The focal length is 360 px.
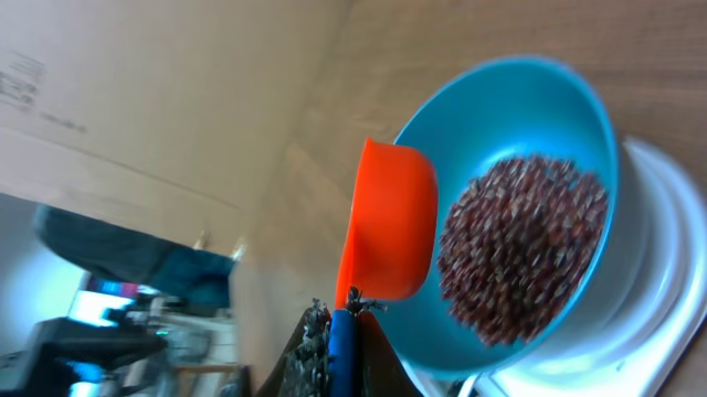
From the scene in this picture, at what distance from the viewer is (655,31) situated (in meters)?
0.233

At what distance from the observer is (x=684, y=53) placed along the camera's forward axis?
0.214 meters

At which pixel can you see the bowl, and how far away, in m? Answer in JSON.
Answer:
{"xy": [519, 82], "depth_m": 0.191}

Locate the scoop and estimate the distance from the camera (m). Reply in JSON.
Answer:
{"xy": [386, 221], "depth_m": 0.123}

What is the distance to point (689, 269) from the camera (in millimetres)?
159

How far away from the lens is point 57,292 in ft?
8.305

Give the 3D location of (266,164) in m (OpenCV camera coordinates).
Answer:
(-0.224, -0.086, 0.960)

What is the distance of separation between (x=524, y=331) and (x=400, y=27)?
529 millimetres

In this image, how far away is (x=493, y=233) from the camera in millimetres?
225

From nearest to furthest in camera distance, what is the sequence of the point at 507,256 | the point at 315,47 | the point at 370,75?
the point at 507,256
the point at 370,75
the point at 315,47

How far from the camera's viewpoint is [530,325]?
0.186m

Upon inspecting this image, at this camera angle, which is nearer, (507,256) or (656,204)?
(656,204)

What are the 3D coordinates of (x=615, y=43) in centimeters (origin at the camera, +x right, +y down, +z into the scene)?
(18.9, -10.9, 25.3)

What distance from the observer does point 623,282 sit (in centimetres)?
14.6

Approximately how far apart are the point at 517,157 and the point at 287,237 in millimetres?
521

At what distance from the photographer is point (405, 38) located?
1.803 ft

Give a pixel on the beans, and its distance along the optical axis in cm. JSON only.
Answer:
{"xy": [519, 243], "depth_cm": 20.6}

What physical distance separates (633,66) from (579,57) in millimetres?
45

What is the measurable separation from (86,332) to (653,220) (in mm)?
361

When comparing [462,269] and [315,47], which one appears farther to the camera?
[315,47]
